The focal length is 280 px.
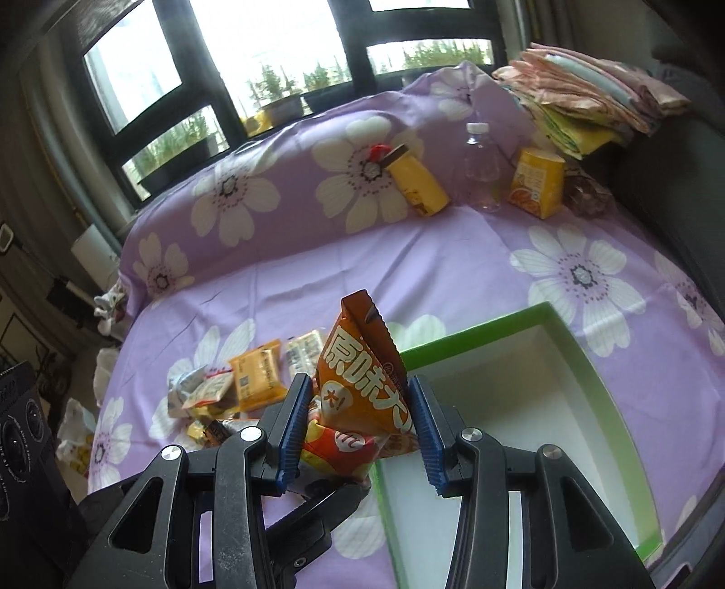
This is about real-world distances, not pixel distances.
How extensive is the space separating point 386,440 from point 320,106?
1.313m

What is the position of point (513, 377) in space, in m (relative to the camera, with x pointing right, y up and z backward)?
(0.165, -0.073, -0.264)

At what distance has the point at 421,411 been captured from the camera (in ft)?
0.318

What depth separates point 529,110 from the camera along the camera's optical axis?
390mm

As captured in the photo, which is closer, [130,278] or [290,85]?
[130,278]

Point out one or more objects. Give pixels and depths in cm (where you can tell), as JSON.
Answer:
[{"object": "clear plastic bottle", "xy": [480, 167]}, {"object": "yellow bottle", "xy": [415, 183], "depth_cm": 46.4}, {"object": "orange snack bag", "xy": [362, 380], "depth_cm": 9.7}, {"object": "orange carton", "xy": [536, 183], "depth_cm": 39.0}]

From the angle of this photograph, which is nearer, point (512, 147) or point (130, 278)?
point (512, 147)

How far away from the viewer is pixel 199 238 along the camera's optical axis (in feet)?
1.837

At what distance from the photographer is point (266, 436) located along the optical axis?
0.078 meters

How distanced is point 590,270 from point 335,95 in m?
1.145

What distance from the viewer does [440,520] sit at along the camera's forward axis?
0.193 m

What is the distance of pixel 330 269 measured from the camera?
459mm

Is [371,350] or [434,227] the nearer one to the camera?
[371,350]

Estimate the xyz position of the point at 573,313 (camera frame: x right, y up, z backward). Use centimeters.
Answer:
(28.0, -0.4, -29.0)

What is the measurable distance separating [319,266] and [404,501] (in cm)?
38.0

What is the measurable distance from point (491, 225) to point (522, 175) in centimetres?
12.8

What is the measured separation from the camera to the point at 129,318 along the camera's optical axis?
23.68 inches

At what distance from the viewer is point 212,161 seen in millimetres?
1010
